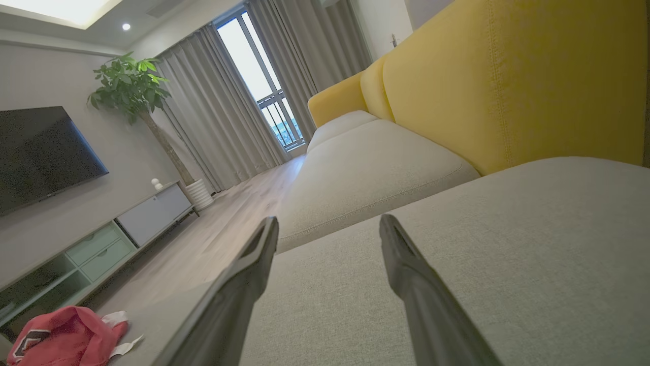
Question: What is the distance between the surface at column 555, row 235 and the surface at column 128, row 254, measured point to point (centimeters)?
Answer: Approximately 263.7 centimeters.

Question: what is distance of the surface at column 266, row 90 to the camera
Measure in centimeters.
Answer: Approximately 361.4 centimeters.

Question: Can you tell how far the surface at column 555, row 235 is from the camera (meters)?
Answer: Approximately 0.253 meters.

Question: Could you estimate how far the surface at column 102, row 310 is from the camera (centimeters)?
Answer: Approximately 167.8 centimeters.

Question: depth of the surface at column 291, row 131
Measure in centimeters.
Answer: Approximately 380.4 centimeters.

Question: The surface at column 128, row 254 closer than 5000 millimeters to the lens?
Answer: Yes.

